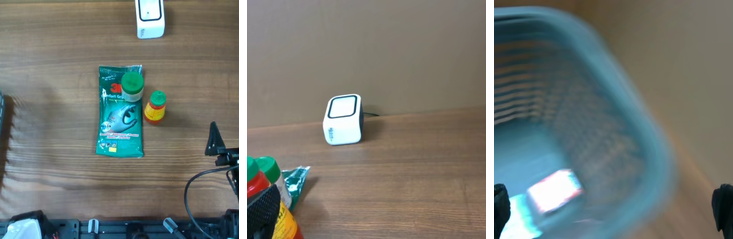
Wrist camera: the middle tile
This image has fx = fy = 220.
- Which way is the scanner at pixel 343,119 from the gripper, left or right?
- Left, judging by the image.
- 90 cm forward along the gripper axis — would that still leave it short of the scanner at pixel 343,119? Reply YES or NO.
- NO
